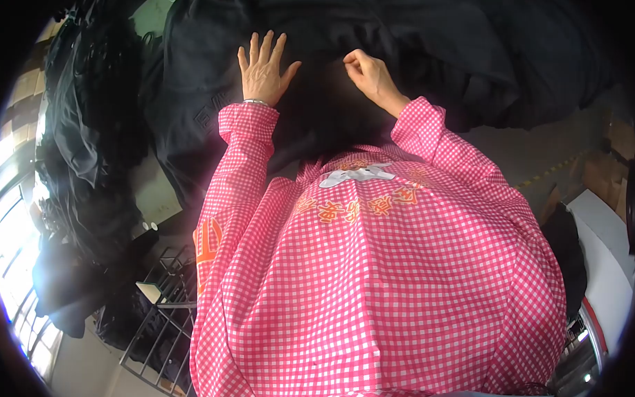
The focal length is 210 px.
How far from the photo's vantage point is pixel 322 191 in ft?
0.79

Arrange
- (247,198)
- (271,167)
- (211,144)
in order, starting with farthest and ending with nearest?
1. (271,167)
2. (211,144)
3. (247,198)

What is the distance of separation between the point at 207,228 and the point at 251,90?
0.25 metres

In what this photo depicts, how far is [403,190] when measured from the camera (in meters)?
0.20

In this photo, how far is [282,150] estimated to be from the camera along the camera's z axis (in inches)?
19.35

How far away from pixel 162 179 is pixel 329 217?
0.70m

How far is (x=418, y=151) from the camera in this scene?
31.6cm

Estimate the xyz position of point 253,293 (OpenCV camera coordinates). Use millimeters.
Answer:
(-59, 86, 174)

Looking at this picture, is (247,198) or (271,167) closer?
(247,198)

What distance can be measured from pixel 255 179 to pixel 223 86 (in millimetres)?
214

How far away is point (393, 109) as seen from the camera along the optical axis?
326 mm

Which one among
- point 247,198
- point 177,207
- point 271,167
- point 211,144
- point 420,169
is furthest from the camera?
point 177,207

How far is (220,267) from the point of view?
204 mm

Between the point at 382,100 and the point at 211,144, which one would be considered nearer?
the point at 382,100

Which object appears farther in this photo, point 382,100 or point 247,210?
point 382,100

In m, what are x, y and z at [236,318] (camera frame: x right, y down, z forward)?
(-0.067, 0.099, 0.147)

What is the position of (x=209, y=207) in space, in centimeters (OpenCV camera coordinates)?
(-17.2, 1.2, 30.7)

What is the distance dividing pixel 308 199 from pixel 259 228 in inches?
2.50

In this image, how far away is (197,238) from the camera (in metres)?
0.25

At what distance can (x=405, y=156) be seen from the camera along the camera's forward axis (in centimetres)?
47.2

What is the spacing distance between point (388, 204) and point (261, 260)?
137mm

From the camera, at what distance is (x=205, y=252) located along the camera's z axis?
0.24m

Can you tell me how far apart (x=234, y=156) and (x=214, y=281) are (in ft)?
0.65
